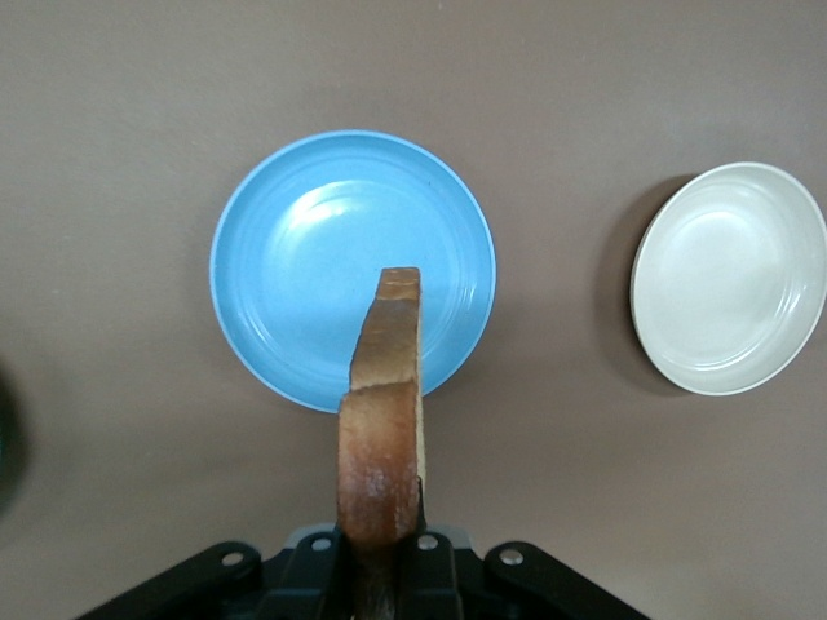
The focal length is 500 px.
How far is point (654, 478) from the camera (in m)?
0.47
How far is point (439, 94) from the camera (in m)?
0.37
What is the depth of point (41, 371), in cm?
34.5
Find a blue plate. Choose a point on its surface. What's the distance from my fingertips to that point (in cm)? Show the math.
Where the fingertips would meet: pixel (386, 505), depth: about 16.4 cm
Blue plate: pixel (345, 206), depth: about 36.5 cm
Forward = object depth - fingertip depth = 36.5 - 16.4 = 20.1 cm
Right of the fingertips: about -4.2 cm
Down from the fingertips: about -14.2 cm
Distance = sqrt(forward^2 + right^2 + down^2) = sqrt(20.1^2 + (-4.2)^2 + (-14.2)^2) = 25.0 cm
